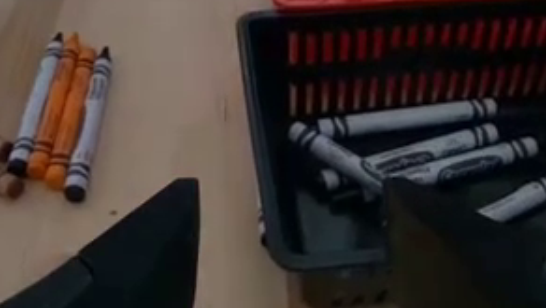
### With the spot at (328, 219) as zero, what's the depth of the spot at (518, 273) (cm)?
-16.2 cm

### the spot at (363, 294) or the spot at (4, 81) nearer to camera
the spot at (363, 294)

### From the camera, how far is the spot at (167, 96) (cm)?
28.0 cm

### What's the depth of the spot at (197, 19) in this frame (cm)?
32.0 cm

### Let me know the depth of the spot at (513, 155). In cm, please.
25.0 cm

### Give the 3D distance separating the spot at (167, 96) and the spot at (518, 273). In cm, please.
22.6 cm

